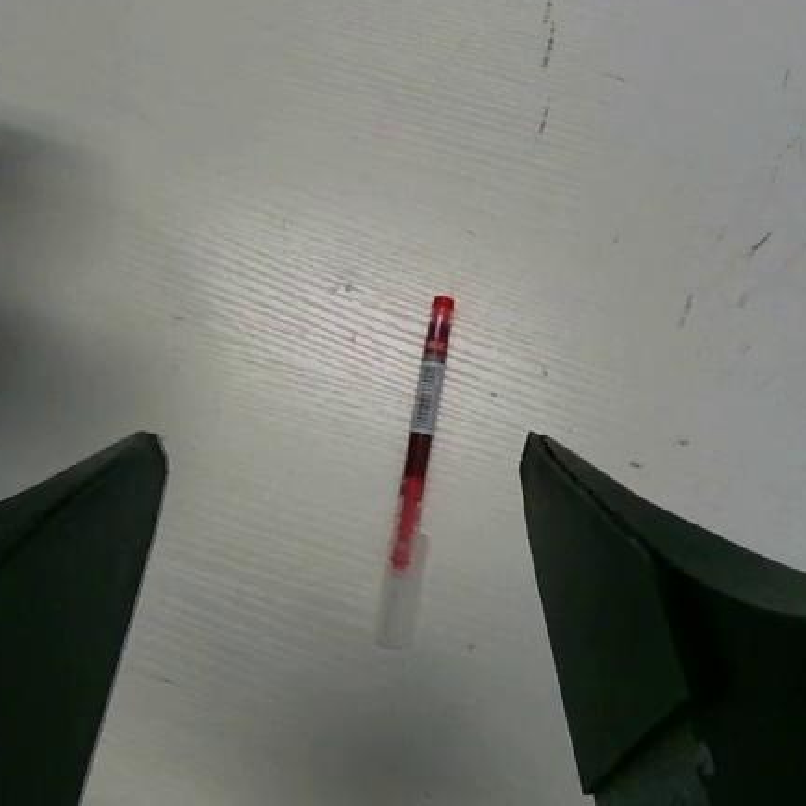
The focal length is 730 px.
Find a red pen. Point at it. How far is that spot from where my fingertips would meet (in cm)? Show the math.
Where the fingertips would meet: at (342, 453), depth ≈ 14.9 cm
Red pen: at (406, 551), depth ≈ 29.3 cm
Forward = object depth - fingertip depth = 29.3 - 14.9 = 14.4 cm
Right of the fingertips ≈ 2.0 cm
Down from the fingertips ≈ 5.6 cm
Total distance = √(forward² + right² + down²) = √(14.4² + 2.0² + 5.6²) = 15.6 cm
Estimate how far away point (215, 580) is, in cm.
29.7
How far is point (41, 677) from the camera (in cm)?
9.8
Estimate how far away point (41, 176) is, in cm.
33.1
